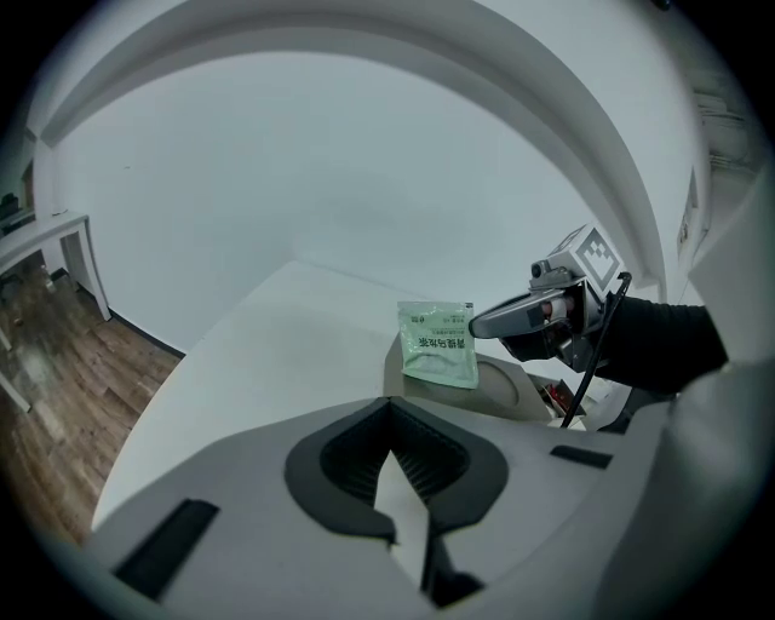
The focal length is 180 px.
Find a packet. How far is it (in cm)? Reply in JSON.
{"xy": [440, 344], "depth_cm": 18.7}
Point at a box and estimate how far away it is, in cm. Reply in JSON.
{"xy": [514, 389], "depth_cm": 22.7}
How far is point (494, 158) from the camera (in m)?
0.355
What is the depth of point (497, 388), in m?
0.218
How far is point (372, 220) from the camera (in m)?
0.438
